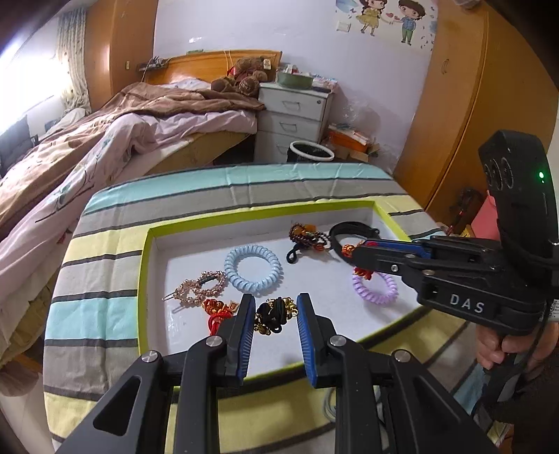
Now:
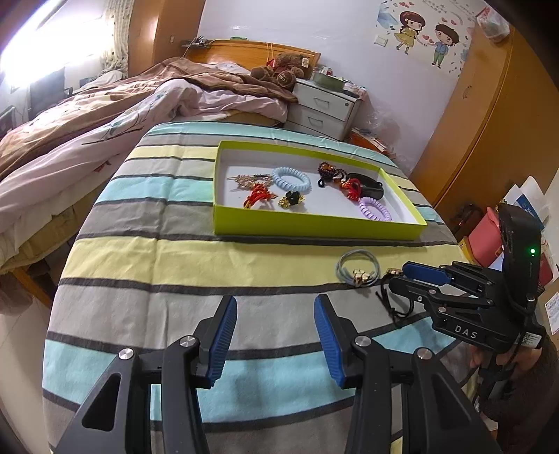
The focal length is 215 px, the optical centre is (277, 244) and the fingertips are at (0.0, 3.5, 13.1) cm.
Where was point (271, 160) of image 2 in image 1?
[225, 234]
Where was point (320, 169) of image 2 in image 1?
[292, 234]
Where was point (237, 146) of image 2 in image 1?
[173, 230]
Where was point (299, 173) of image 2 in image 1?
[264, 250]
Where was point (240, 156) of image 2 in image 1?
[182, 239]
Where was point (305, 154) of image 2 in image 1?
[269, 215]
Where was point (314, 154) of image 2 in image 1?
[282, 212]
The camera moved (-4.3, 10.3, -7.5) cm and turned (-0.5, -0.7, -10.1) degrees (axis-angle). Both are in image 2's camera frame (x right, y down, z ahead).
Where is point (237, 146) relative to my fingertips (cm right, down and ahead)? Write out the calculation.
Match in image 1: (173, 230)
Lens distortion: too large to triangulate
Depth ≈ 27.7 cm
Right of the camera ≈ -5.6 cm
Down from the camera ≈ -13.8 cm
Offset = (right, down, depth) - fingertips = (-5.6, -13.8, 27.7) - (0.0, 3.5, 13.1) = (-5.6, -17.3, 14.6) cm
Between the fingers? no
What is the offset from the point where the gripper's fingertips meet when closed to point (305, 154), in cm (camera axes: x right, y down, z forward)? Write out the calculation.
Match in image 1: (269, 215)
Lens distortion: too large to triangulate
Depth ≈ 30.6 cm
Right of the camera ≈ 4.4 cm
Down from the camera ≈ -13.8 cm
Offset = (right, down, depth) - fingertips = (4.4, -13.8, 30.6) - (0.0, 3.5, 13.1) = (4.4, -17.3, 17.5) cm
Between the fingers? no
